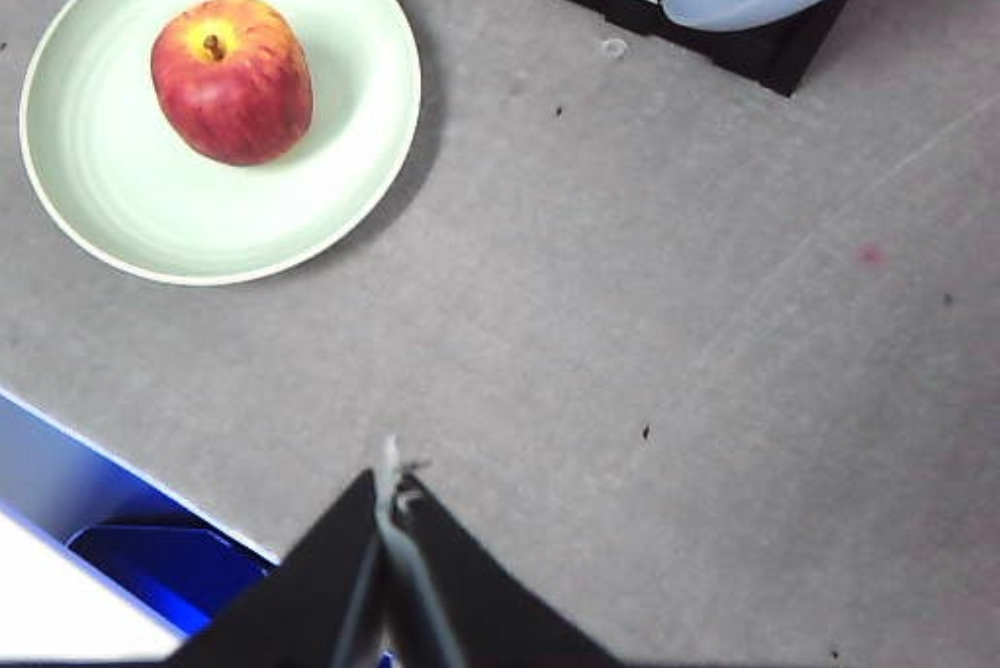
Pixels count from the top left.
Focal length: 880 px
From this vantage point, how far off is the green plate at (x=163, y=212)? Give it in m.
The green plate at (x=163, y=212) sits about 0.437 m away.
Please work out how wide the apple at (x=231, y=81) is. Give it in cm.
6.8 cm wide.
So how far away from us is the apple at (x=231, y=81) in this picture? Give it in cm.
38.0 cm, roughly.
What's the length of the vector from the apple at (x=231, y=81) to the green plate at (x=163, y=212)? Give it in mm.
roughly 87 mm
